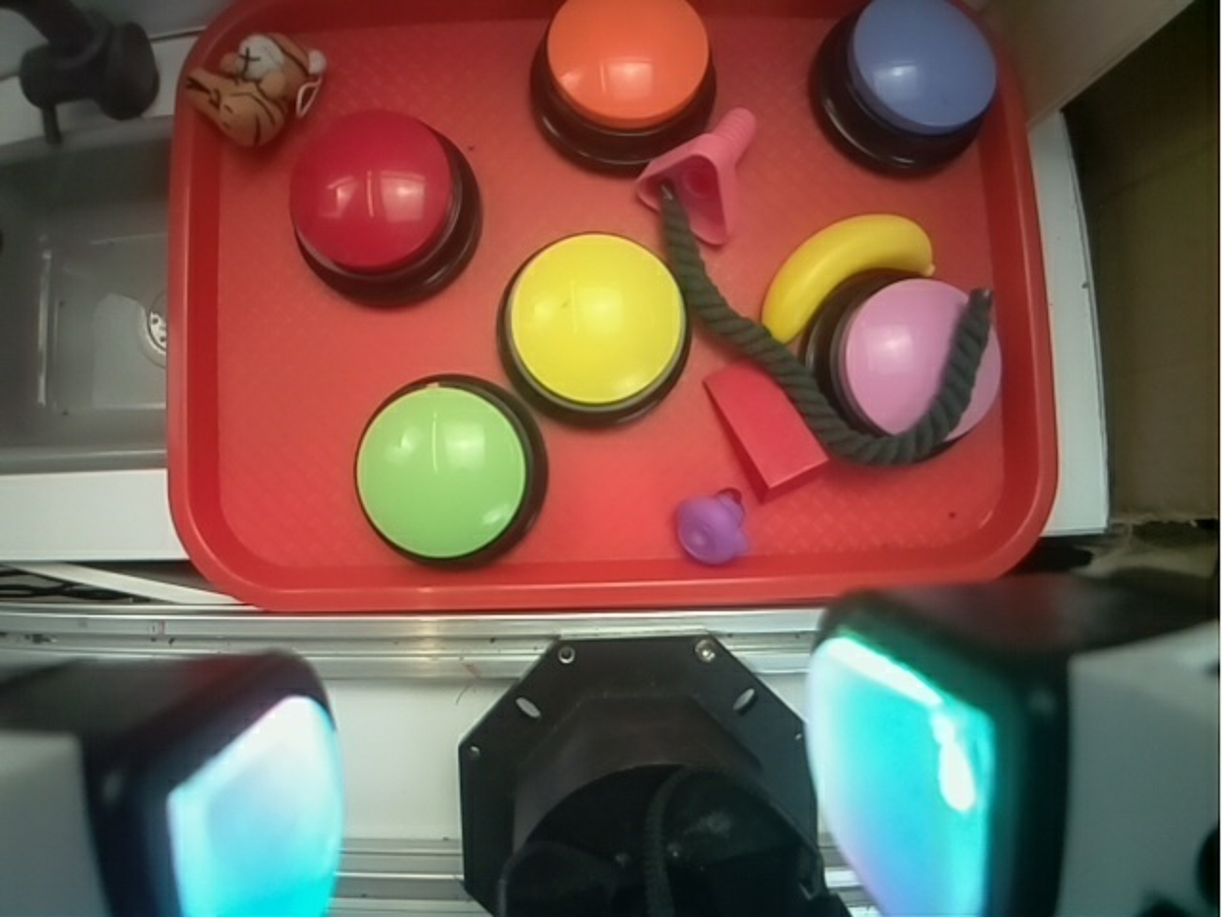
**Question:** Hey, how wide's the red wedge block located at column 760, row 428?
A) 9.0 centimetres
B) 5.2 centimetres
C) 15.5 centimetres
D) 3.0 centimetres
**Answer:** D

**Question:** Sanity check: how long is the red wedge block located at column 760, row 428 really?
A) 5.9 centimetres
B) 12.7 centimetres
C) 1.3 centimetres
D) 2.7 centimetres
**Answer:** A

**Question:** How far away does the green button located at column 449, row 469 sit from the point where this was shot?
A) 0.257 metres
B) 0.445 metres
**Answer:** A

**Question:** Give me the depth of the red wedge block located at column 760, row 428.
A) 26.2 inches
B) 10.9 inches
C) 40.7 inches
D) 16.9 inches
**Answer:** B

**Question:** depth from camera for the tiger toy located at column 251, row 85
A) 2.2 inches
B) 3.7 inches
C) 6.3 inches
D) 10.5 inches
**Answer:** D

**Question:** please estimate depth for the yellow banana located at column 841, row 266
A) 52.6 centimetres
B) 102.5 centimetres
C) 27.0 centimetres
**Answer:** C

